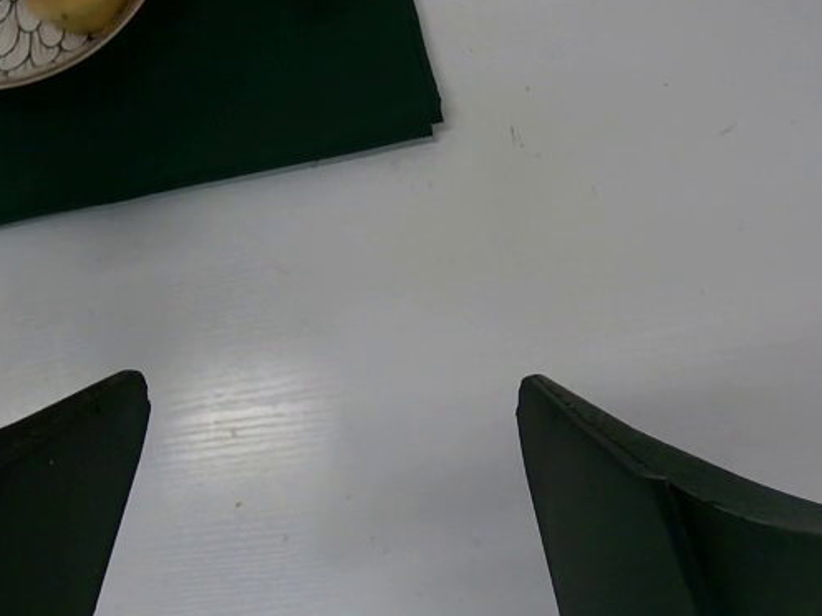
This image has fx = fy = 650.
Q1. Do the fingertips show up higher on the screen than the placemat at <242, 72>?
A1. No.

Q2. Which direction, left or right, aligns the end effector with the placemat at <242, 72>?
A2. For the placemat at <242, 72>, it's left.

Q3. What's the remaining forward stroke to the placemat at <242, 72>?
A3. The placemat at <242, 72>: 0.269m.

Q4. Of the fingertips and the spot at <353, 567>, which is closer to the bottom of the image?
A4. The spot at <353, 567> is closer to the bottom edge than the fingertips.

